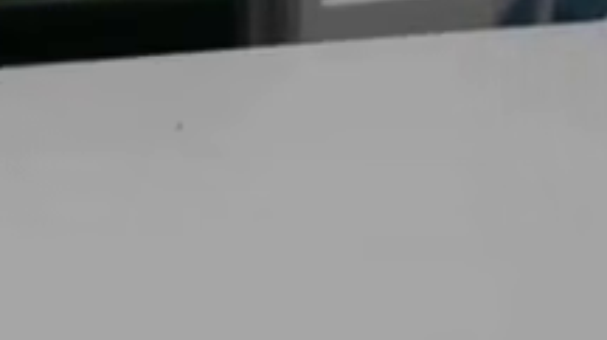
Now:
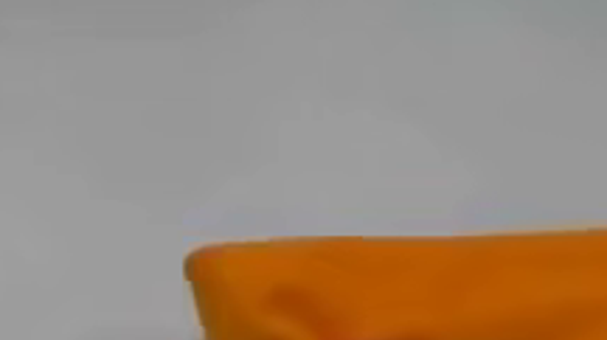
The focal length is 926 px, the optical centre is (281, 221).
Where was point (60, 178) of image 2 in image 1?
out of view
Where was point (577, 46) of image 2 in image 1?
[600, 254]
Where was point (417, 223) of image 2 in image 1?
out of view
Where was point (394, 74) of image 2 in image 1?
out of view
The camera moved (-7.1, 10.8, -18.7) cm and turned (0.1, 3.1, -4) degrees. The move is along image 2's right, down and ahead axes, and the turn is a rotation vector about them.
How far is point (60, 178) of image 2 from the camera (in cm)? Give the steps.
In image 1: out of view, so can't triangulate
Estimated depth ≈ 34.9 cm
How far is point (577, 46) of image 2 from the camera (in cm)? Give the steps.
In image 1: (600, 254)
Lens distortion: small
Without the rotation = (600, 254) rotated by (-0.1, -3.1, 4) degrees = (542, 275)
Disparity in y = 275 − 46 = 229 px
Pixels from centre = 275 − 221 = 54 px
Depth = (focal length × move down − pixels from centre × move ahead) / disparity = (926 × 10.8 − 54 × (-18.7)) / 229 = (10000.8 − (-1009.8)) / 229 = 11010.6 / 229 = 48.1 cm
